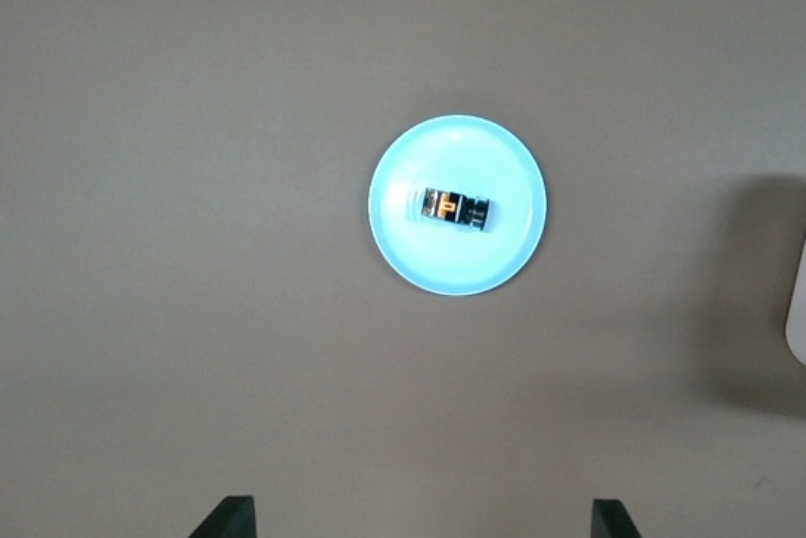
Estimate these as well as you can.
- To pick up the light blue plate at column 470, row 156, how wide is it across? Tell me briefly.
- Just about 0.186 meters.
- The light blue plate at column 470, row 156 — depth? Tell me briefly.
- I'd say 0.600 meters.
